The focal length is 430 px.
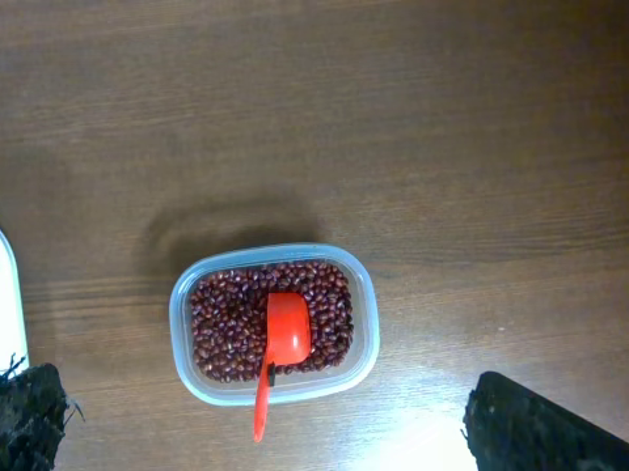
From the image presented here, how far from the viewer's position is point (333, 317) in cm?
36.2

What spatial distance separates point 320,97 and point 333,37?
0.065 metres

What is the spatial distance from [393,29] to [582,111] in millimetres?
208

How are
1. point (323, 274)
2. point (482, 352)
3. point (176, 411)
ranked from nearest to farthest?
point (323, 274), point (176, 411), point (482, 352)

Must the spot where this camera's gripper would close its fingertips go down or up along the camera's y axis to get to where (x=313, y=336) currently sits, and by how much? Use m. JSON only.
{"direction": "down", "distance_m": 0.050}

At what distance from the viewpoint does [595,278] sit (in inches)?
17.44

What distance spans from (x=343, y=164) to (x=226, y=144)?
0.117 meters

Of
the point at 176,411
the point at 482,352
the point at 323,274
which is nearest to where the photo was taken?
the point at 323,274

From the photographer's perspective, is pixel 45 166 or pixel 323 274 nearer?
pixel 323 274

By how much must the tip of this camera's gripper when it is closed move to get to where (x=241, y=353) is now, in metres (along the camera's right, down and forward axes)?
(-0.050, 0.062, 0.250)

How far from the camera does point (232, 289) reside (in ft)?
1.141

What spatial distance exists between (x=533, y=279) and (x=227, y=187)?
0.311m

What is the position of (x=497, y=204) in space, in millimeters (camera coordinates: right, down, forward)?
(178, -30, 437)

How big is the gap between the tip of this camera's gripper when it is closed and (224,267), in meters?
0.252

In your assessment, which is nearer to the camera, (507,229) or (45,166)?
(45,166)

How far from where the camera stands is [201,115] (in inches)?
16.08

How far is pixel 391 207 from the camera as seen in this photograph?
0.424 meters

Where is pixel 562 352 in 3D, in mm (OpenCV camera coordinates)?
(238, 113, 433)

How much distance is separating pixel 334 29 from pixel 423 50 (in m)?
0.093

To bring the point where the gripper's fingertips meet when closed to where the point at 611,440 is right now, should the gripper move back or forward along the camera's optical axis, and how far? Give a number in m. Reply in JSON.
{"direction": "back", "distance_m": 0.026}

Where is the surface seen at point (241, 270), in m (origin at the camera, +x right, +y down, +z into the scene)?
(-0.061, 0.029, 0.350)

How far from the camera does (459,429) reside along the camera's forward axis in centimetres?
41.6

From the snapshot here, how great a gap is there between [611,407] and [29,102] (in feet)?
2.091

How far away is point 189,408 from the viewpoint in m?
0.387

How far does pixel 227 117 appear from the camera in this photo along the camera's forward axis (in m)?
0.411

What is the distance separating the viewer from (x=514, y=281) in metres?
0.433

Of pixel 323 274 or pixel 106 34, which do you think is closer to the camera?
pixel 323 274
